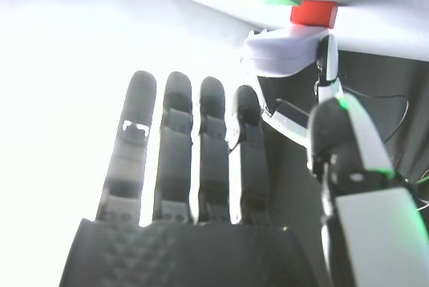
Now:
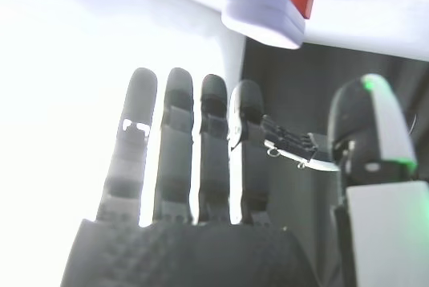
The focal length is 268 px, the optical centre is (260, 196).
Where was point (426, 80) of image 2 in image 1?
out of view
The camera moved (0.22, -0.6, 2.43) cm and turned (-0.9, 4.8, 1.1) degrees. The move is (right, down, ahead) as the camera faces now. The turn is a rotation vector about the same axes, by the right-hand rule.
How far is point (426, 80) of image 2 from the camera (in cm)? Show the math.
Same point in image 1: out of view, so can't triangulate
Depth by eye ~ 85.9 cm
